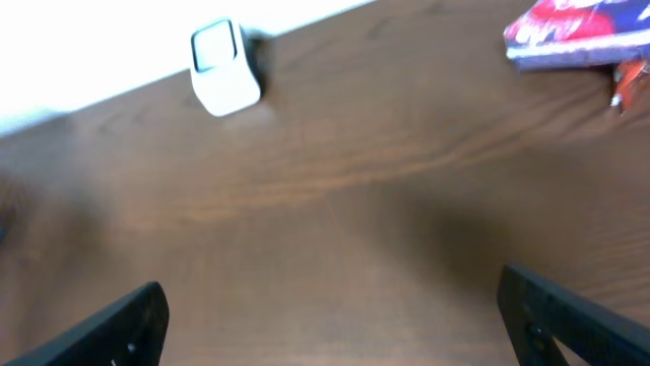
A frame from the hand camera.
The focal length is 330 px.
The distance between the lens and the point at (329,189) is 37.3 cm.
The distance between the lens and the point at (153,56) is 58.8 cm.
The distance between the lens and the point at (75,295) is 42.0 cm.
